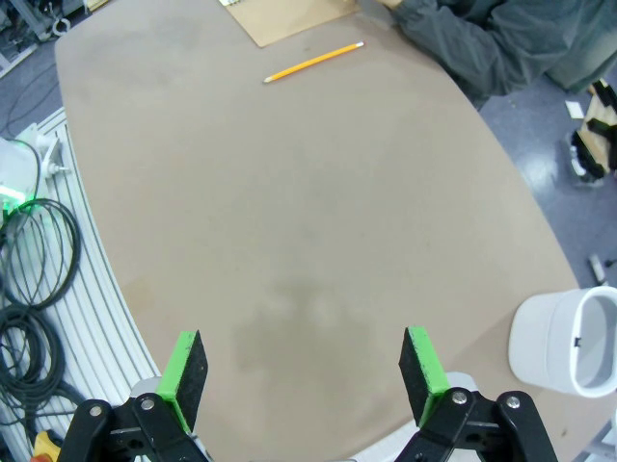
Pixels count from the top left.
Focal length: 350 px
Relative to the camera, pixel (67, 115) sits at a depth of 47.3 cm.
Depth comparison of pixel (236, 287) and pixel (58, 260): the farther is pixel (58, 260).
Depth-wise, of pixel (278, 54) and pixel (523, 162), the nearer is pixel (278, 54).
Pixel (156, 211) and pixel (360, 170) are 28.2 cm apart.
